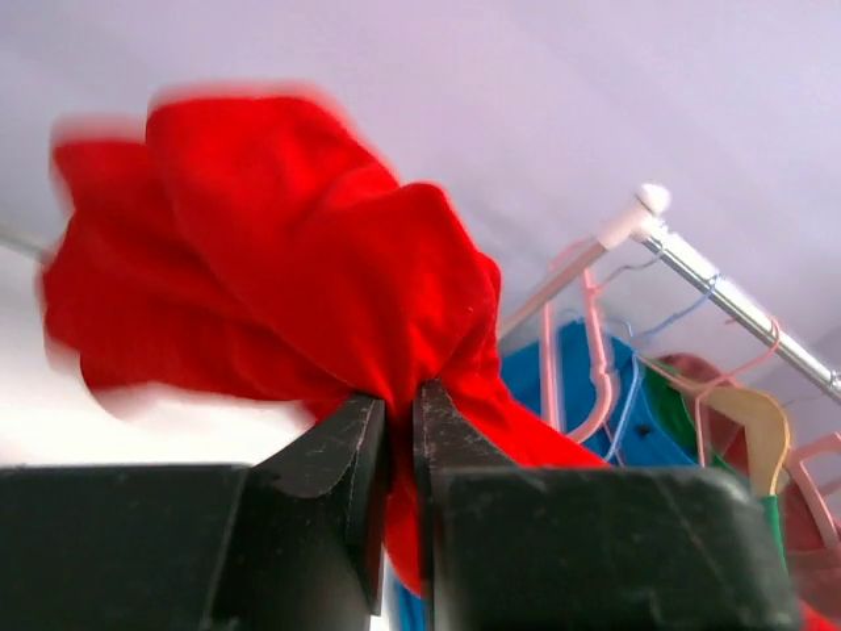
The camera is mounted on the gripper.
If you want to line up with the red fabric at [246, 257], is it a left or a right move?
Left, as far as I can tell.
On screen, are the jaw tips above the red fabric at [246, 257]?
No.
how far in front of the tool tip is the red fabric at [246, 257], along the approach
Roughly 1.8 cm.
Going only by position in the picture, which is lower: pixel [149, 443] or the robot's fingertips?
In the picture, pixel [149, 443] appears lower than the robot's fingertips.
